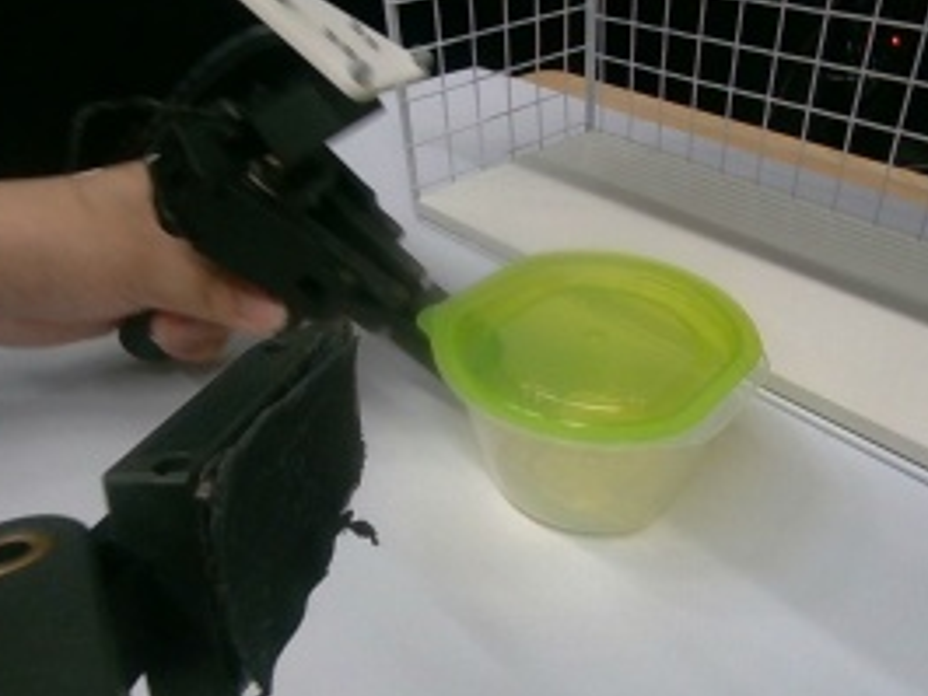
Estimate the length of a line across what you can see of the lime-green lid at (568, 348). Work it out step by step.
Physical size: about 10.5 cm
Opposite edges: (435, 348), (758, 348)
Size in pixels = 758 - 435 = 323 px
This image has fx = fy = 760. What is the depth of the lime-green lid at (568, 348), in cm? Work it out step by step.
Depth = focal length * physical size / size in pixels = 760 * 10.5 / 323 = 24.7 cm
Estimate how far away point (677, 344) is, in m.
0.273
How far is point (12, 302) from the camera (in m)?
0.281
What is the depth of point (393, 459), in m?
0.292
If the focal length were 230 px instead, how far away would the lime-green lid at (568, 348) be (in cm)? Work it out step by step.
Depth = focal length * physical size / size in pixels = 230 * 10.5 / 323 = 7.5 cm
